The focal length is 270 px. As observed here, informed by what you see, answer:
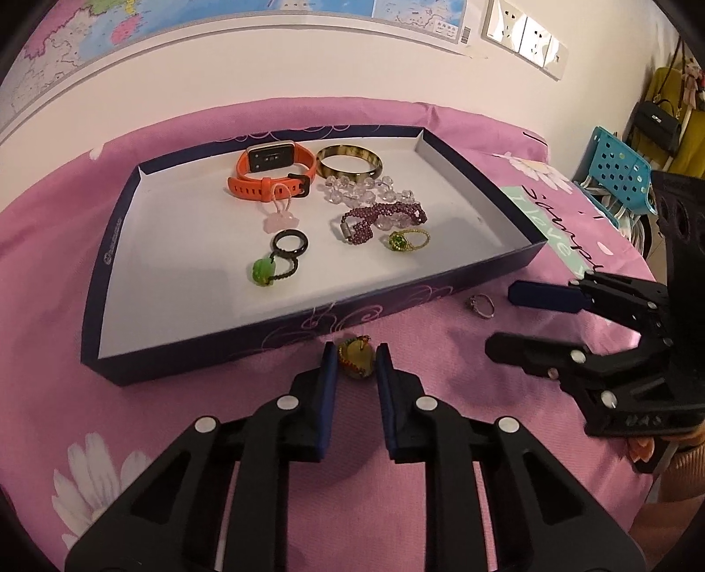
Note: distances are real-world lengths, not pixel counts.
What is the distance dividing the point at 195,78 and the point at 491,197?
0.326 m

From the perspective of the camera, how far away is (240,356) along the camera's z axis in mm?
116

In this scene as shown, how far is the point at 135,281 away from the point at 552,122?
0.754 m

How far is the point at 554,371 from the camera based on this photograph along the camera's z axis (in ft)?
0.299

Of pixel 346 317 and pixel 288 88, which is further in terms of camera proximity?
pixel 288 88

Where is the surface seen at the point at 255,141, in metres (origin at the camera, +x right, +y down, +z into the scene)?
(-0.088, -0.127, 0.206)

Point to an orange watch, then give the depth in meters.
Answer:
[271,169], 0.214 meters

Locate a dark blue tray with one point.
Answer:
[396, 303]

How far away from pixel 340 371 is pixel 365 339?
2.0cm

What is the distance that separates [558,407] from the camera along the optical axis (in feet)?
0.394

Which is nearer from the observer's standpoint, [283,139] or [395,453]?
[395,453]

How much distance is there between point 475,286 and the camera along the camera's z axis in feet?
0.554

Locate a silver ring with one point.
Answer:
[481, 304]

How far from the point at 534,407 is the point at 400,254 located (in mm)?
130

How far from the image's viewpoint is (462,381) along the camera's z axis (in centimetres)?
12.8

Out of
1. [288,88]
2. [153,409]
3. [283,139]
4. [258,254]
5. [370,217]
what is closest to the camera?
[153,409]

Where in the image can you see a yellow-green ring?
[356, 359]

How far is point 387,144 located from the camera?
10.28 inches

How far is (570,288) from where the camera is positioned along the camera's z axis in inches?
5.23

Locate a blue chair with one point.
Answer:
(617, 175)

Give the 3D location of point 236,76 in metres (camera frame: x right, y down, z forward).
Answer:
(-0.129, -0.226, 0.209)

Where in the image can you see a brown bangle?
(350, 162)

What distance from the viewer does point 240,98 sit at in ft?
0.762
